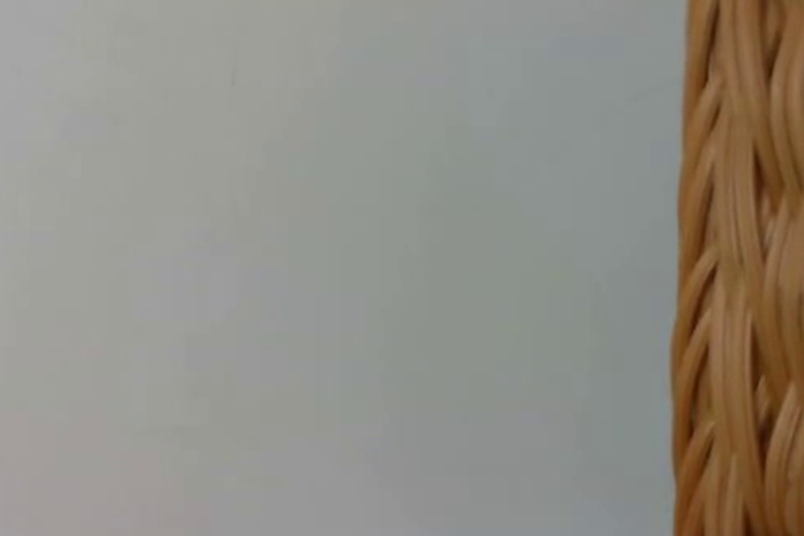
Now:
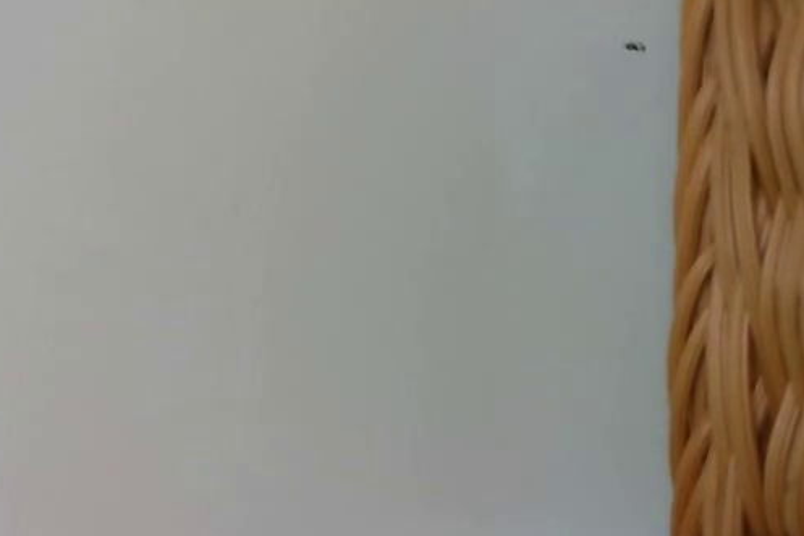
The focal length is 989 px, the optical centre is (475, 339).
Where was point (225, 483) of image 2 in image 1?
[234, 346]
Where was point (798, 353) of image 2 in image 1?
moved
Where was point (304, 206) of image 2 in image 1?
[301, 85]
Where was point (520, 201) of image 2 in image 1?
[511, 85]
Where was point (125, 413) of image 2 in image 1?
[136, 277]
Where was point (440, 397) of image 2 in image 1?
[439, 272]
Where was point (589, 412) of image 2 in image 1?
[586, 290]
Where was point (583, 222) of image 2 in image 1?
[574, 106]
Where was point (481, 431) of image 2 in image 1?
[480, 306]
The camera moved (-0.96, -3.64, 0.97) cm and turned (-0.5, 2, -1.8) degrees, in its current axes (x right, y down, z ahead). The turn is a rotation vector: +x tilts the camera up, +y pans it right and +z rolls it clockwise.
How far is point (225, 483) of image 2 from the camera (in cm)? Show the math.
Match in image 1: (234, 346)
Lens distortion: small
With the camera's turn undone = (234, 346) rotated by (0.5, -2, 1.8) degrees = (197, 329)
Disparity in y = 329 − 483 = -154 px
Pixels from centre = 329 − 339 = -10 px
Depth = (focal length × move down − pixels from centre × move ahead) / disparity = (989 × (-3.64) − (-10) × 0.97) / (-154) = (-3599.96 − (-9.7)) / (-154) = -3590.26 / (-154) = 23.3 cm
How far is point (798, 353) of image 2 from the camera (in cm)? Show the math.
Match in image 1: it moved, so can't triangulate
Depth by eye ≈ 10.6 cm
